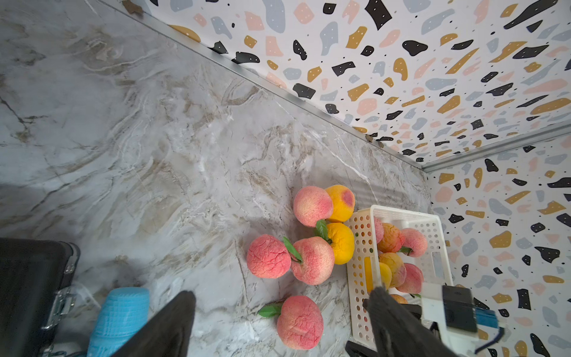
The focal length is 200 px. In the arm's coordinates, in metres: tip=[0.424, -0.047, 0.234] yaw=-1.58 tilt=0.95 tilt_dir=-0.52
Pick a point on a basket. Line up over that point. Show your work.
Basket: pixel (360, 235)
Going straight down, the gripper lands at: (190, 271)
Error right in the image ≈ 0.307 m
Error up in the image ≈ 0.054 m
Image right, in the arm's axes = (cos(yaw), sin(yaw)) = (cos(-1.58), sin(-1.58)) = (-0.009, -1.000)
Image up, in the arm's axes = (-sin(yaw), cos(yaw)) = (1.000, -0.009)
Move = error right * image right + error up * image up = 0.307 * (-0.009, -1.000) + 0.054 * (1.000, -0.009) = (0.051, -0.307) m
Target = tip + move = (0.424, -0.047) + (0.051, -0.307) = (0.475, -0.354) m
Length of the move = sqrt(0.051^2 + (-0.307)^2) = 0.311 m
Lined up before moving (within 0.02 m)? 0.311 >= 0.02, so no
